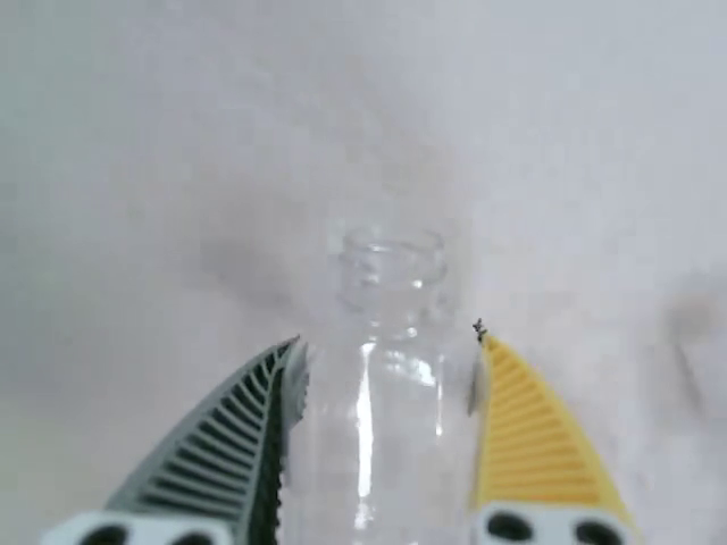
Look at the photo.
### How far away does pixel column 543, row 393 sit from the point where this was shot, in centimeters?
10.6 cm.

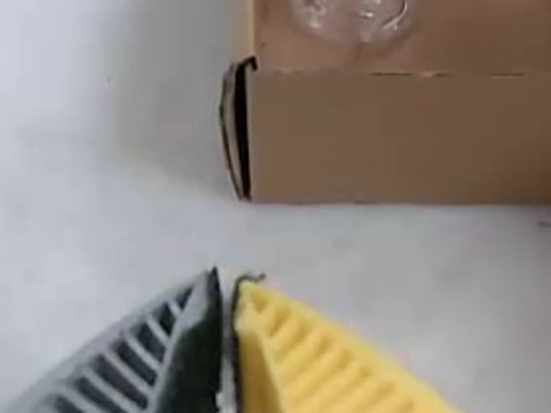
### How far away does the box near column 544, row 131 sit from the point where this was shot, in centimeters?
19.6 cm.

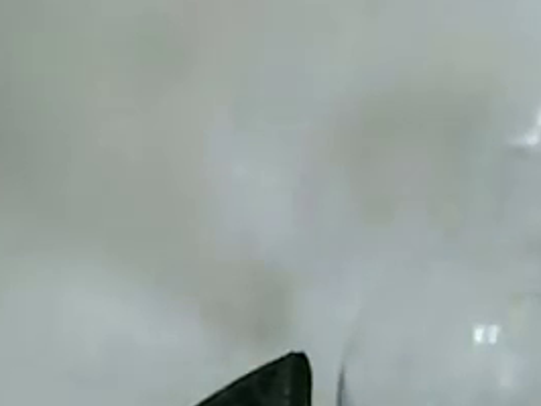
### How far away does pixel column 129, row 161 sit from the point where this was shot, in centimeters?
13.4 cm.

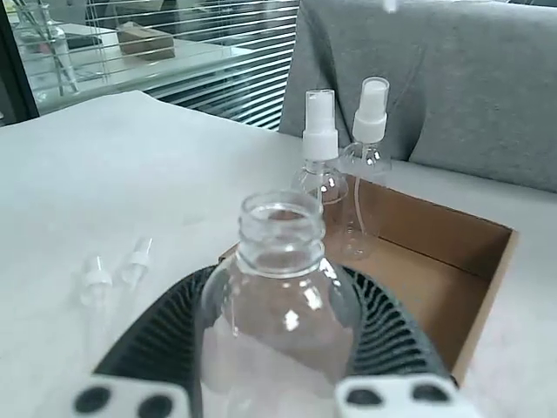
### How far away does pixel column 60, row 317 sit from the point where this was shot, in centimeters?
27.7 cm.

